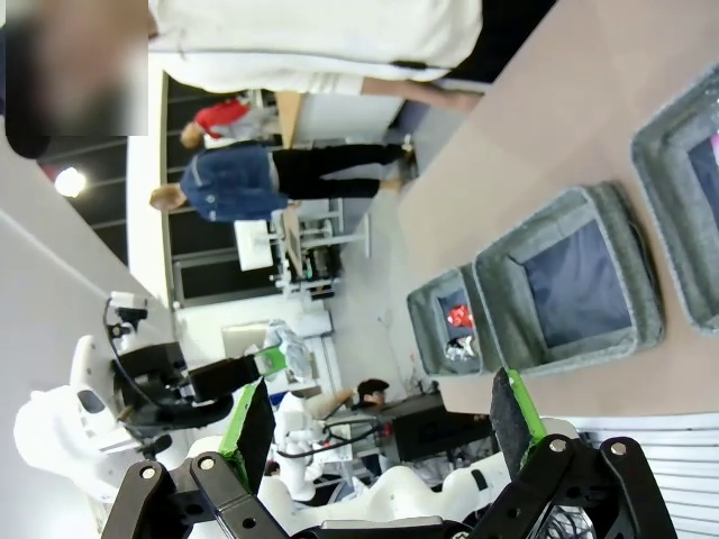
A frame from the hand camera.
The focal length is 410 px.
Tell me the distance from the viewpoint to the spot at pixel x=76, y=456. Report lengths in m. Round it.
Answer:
0.33 meters
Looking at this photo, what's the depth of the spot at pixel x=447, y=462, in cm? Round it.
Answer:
254 centimeters
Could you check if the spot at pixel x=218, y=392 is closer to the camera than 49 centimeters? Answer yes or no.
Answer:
Yes
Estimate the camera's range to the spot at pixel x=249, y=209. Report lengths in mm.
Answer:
2607 millimeters
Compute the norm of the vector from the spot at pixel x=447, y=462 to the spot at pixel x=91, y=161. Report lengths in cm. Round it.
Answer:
643 centimeters
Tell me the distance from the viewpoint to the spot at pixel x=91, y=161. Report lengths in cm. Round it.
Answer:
545 centimeters
